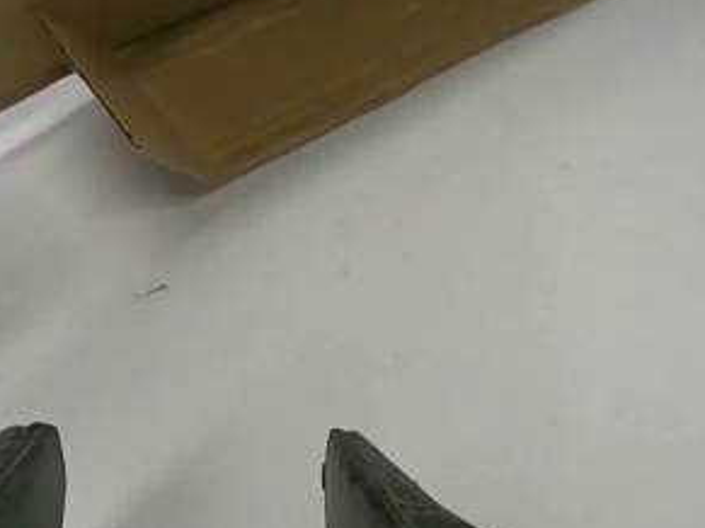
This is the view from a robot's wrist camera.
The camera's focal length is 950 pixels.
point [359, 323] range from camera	0.242 metres.
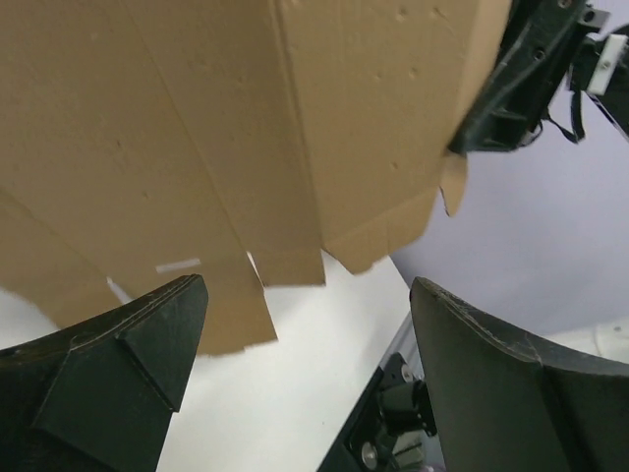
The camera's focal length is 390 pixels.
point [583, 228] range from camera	0.609 metres.
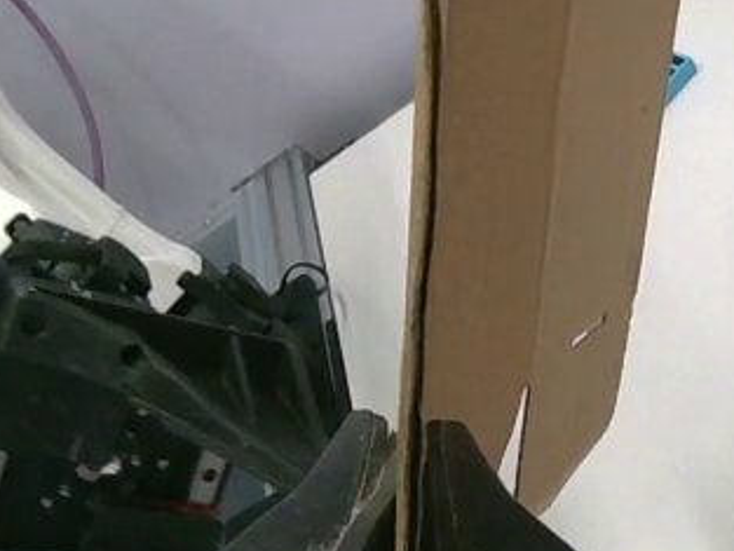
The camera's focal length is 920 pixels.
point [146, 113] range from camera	0.929 metres.
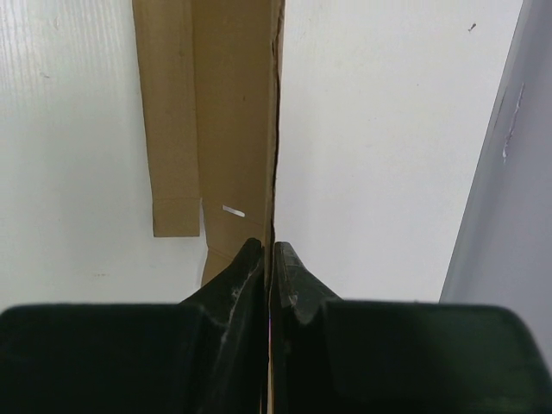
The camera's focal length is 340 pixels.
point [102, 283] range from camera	0.344 metres.
